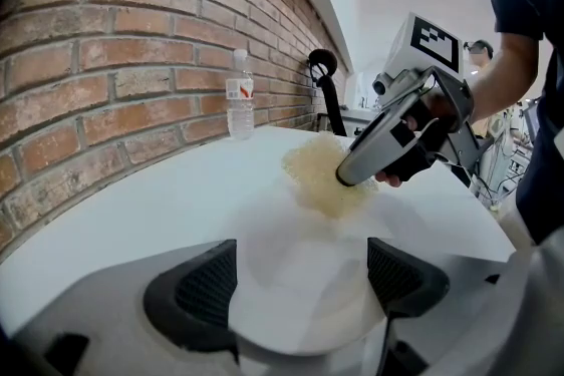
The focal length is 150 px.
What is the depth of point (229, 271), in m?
0.068
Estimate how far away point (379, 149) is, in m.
0.123
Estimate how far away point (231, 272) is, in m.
0.070
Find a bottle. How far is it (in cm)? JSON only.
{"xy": [239, 87], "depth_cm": 31.8}
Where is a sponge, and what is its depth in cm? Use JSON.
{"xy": [310, 163], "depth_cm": 14.5}
